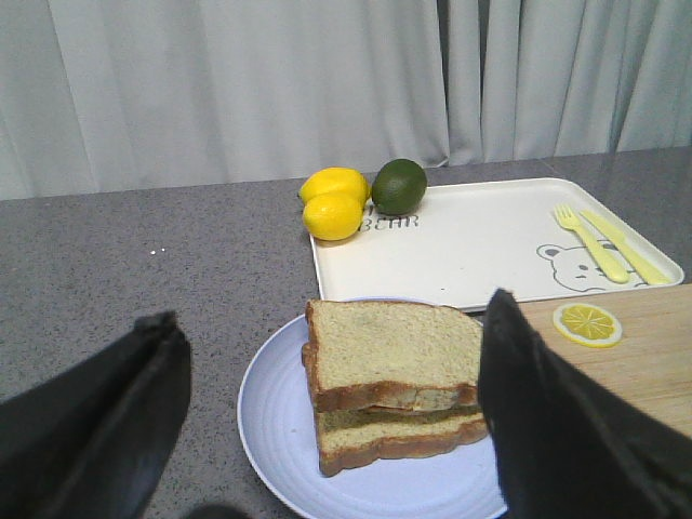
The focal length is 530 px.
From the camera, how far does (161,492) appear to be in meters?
0.363

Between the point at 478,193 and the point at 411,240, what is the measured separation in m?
0.165

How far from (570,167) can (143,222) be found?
632 mm

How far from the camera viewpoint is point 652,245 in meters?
0.593

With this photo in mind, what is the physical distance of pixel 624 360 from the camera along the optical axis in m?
0.438

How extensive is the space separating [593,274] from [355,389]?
341mm

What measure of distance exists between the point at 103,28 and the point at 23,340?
1.269ft

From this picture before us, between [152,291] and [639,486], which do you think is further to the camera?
[152,291]

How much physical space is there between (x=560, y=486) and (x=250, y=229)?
0.609 m

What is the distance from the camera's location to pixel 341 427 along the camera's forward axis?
1.234 feet

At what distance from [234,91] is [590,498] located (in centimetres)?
71.9

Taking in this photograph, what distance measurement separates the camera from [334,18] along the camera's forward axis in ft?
2.306

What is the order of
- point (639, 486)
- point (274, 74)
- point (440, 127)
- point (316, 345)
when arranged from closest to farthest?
point (639, 486) < point (316, 345) < point (274, 74) < point (440, 127)

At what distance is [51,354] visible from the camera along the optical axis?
483 mm

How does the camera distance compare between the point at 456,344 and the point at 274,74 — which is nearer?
the point at 456,344

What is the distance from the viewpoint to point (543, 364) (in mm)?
87

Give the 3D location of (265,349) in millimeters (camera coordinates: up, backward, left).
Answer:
(-94, -438, 67)

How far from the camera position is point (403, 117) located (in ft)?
2.591

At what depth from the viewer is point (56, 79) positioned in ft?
2.231

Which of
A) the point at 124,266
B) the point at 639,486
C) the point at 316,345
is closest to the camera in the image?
the point at 639,486

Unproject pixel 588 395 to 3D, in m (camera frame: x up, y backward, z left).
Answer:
(-0.024, -0.079, -0.036)

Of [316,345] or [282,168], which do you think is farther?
[282,168]

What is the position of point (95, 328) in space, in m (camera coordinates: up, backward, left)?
(-0.089, -0.513, 0.241)
